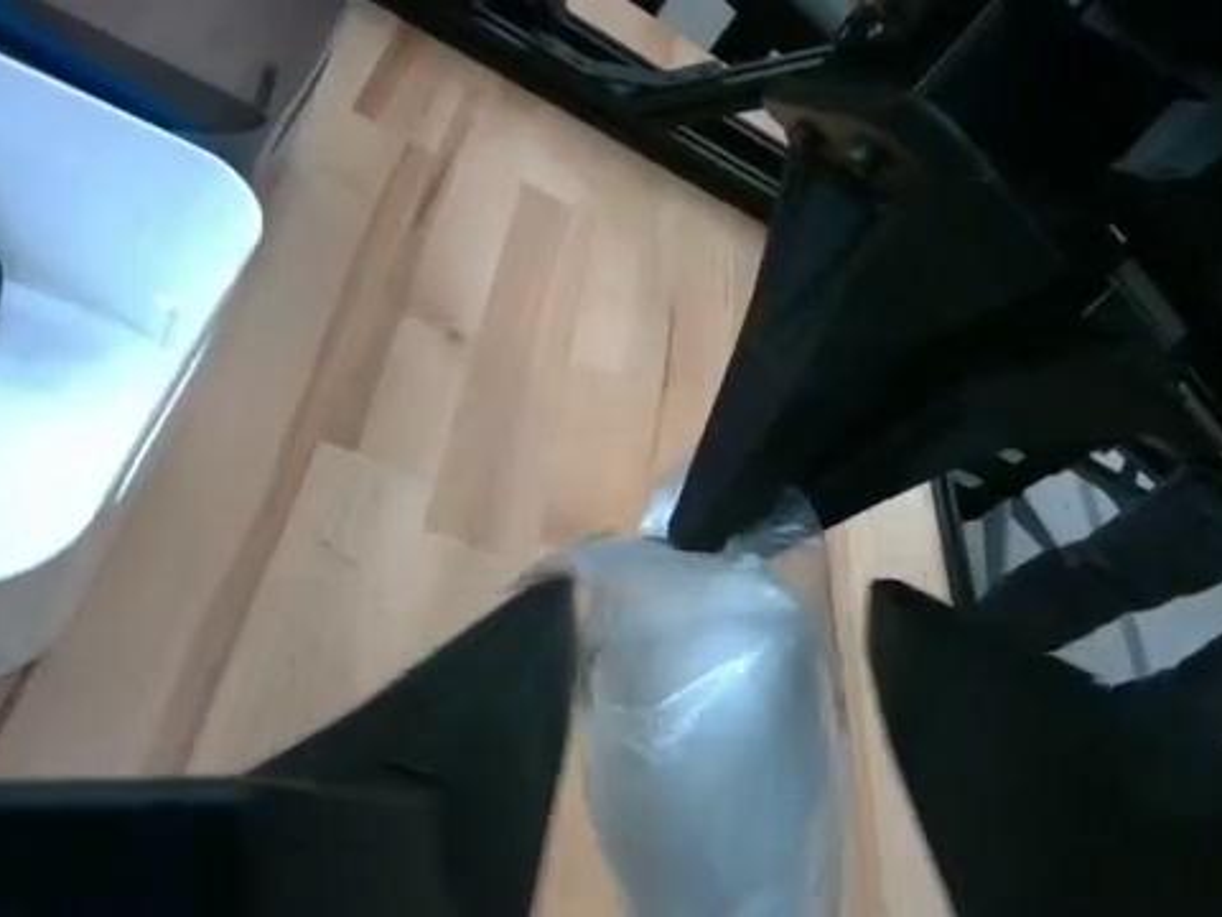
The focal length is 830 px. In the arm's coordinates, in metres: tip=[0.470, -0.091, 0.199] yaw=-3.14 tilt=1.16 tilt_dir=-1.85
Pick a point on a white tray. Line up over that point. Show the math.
White tray: pixel (3, 436)
Spot straight below the gripper: (724, 610)
Error right in the image ≈ -0.126 m
Error up in the image ≈ 0.105 m
Image right, in the arm's axes = (cos(yaw), sin(yaw)) = (cos(-3.14), sin(-3.14)) = (-1.000, -0.002)
Image up, in the arm's axes = (-sin(yaw), cos(yaw)) = (0.002, -1.000)
Move = error right * image right + error up * image up = -0.126 * (-1.000, -0.002) + 0.105 * (0.002, -1.000) = (0.126, -0.105) m
Goal = tip + move = (0.470, -0.091) + (0.126, -0.105) = (0.596, -0.196) m
Length of the move = sqrt(0.126^2 + (-0.105)^2) = 0.164 m
Already lined up (within 0.02 m)? 0.164 >= 0.02, so no
